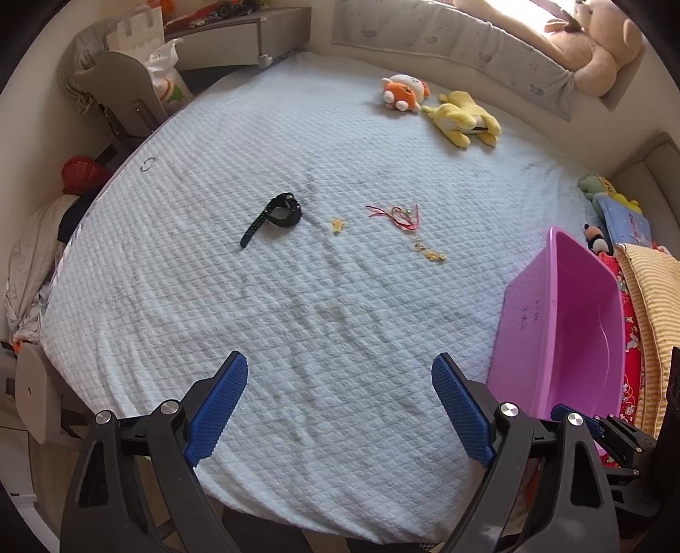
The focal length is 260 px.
distance the point at (156, 114) and the point at (417, 172)
A. 94.6cm
B. 46.3cm
Answer: A
distance the point at (147, 358) and the point at (340, 164)
A. 26.0cm
B. 56.7cm
Answer: B
distance the point at (508, 171) and the point at (519, 167)
A. 9.1cm
B. 6.4cm
Answer: A
Distance of the point at (156, 114) from the lens?
A. 33.9cm
B. 116.7cm
C. 62.9cm
D. 18.2cm
Answer: C
